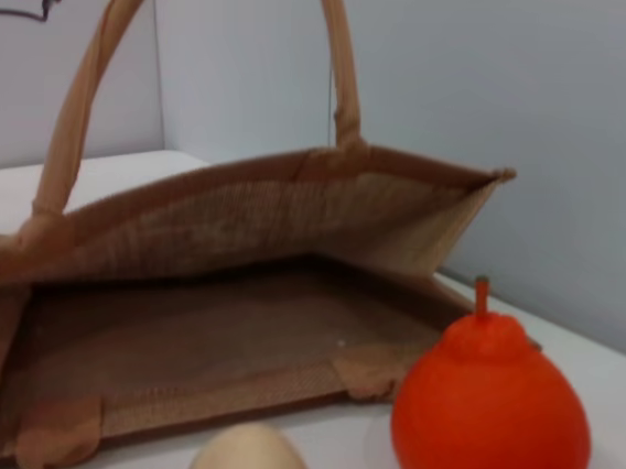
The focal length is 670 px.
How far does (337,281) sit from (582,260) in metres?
0.173

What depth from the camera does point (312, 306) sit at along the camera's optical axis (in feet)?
1.504

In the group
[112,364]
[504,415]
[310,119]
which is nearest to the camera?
[504,415]

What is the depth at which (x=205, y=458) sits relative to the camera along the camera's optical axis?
0.828 feet

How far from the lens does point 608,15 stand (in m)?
0.410

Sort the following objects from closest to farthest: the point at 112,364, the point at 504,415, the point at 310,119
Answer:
1. the point at 504,415
2. the point at 112,364
3. the point at 310,119

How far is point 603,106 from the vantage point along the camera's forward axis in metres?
0.424

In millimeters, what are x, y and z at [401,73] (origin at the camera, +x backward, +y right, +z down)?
(-560, 75, -136)

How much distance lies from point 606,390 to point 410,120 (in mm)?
275

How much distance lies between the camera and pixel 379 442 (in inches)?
13.06

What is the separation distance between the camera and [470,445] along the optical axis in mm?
260

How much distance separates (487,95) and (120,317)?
0.305m

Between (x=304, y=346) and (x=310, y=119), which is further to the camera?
(x=310, y=119)

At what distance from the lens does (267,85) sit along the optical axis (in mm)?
721

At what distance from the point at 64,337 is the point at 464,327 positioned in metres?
0.258

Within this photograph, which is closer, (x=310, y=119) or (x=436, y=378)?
(x=436, y=378)

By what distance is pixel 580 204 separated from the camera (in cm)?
45.2

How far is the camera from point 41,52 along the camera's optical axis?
32.36 inches

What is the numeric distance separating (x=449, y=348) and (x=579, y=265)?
0.220 meters

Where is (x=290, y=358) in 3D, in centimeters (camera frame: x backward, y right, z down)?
(-39.5, -1.3, 7.3)

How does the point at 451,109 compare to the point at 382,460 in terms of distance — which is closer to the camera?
the point at 382,460

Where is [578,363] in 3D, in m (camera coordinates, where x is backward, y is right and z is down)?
(-0.405, 0.161, 0.079)

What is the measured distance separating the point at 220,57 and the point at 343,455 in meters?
0.574
